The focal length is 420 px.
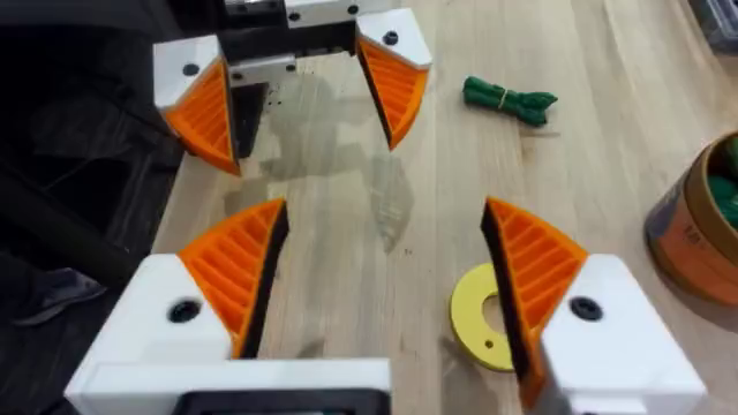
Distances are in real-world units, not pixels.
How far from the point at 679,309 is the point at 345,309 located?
29.6 centimetres

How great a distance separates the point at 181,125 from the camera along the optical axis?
254 millimetres

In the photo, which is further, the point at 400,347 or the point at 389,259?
the point at 389,259

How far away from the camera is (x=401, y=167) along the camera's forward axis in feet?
1.460

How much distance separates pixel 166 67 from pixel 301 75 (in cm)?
25.8

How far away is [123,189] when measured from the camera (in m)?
1.418

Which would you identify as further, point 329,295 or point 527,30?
point 527,30

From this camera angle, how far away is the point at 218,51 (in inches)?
10.85

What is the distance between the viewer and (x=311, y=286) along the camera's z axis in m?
0.380

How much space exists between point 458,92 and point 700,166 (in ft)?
0.821

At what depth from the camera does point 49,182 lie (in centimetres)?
143.1

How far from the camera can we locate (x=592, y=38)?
21.67 inches

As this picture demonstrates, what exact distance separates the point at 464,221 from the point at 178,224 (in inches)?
11.00

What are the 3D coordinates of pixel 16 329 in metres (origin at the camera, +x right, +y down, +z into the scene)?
(-0.997, 0.358, 1.176)

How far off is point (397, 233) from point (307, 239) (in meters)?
0.087

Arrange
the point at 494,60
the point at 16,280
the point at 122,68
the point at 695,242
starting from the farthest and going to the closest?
the point at 122,68
the point at 16,280
the point at 494,60
the point at 695,242

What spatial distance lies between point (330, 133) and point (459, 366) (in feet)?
0.886

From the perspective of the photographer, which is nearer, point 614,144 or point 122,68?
point 614,144

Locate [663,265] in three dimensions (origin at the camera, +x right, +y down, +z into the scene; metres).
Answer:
(0.263, 0.059, 0.383)

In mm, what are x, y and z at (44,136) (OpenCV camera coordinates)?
(-1205, -236, 1539)

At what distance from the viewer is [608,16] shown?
57.3cm

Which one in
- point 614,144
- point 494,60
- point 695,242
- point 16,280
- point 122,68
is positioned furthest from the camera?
point 122,68

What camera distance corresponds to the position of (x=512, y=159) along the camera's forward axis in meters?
0.451
